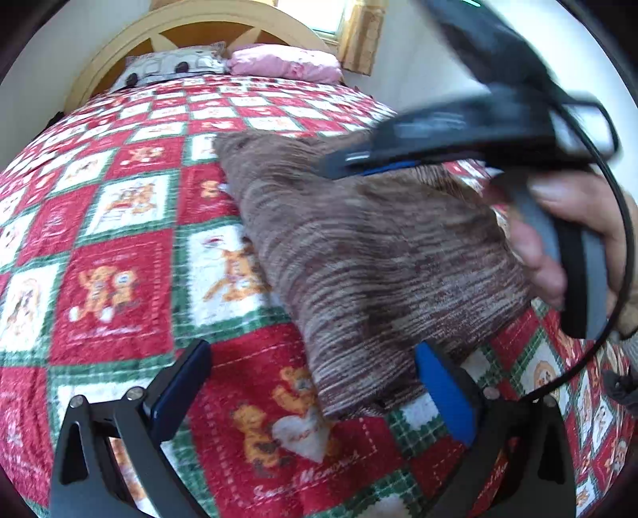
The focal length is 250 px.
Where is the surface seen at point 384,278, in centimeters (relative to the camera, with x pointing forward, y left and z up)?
(12.5, -3.9, -0.4)

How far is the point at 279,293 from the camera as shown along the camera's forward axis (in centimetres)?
12.8

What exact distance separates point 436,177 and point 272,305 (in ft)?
0.618

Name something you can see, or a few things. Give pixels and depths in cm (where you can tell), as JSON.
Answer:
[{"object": "pink pillow", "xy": [283, 64], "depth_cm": 85.0}, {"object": "grey patterned pillow", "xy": [172, 67]}, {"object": "red patchwork bedspread", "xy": [111, 287], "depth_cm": 11.6}, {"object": "wooden headboard", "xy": [199, 28]}, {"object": "brown striped knit garment", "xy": [370, 255], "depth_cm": 13.0}]

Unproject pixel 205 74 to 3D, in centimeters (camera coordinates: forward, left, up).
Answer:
(79.1, 50.0, 93.5)

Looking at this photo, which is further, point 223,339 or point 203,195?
point 203,195

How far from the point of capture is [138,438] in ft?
0.138

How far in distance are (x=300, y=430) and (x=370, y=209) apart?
0.450 ft

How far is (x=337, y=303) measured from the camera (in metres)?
0.108

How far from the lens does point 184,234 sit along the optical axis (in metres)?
0.157

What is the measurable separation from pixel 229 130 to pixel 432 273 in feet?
1.062

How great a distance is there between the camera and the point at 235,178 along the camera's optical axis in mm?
178

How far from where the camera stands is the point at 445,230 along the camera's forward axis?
16.5cm

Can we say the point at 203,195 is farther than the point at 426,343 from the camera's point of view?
Yes

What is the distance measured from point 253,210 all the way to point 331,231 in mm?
56

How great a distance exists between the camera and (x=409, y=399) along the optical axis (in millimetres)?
104

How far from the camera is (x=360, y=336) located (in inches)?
3.99

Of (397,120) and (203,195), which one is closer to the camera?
(397,120)
